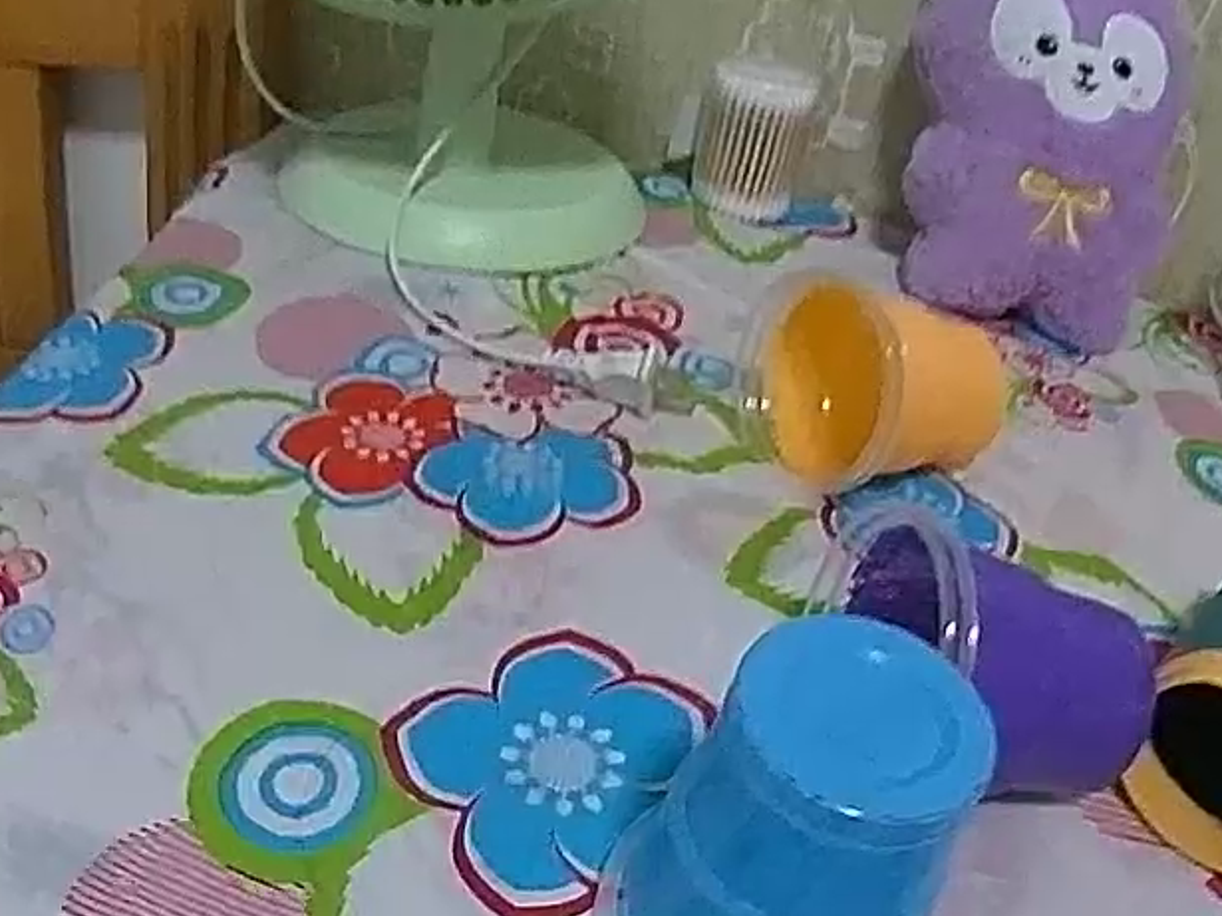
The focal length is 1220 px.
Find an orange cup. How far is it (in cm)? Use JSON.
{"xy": [871, 380], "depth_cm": 38.7}
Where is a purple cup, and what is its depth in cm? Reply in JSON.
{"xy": [1058, 668], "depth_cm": 26.8}
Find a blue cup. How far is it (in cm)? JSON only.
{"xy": [771, 891], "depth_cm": 22.0}
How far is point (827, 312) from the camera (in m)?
0.406
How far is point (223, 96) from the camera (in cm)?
61.6
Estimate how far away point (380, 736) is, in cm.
30.8
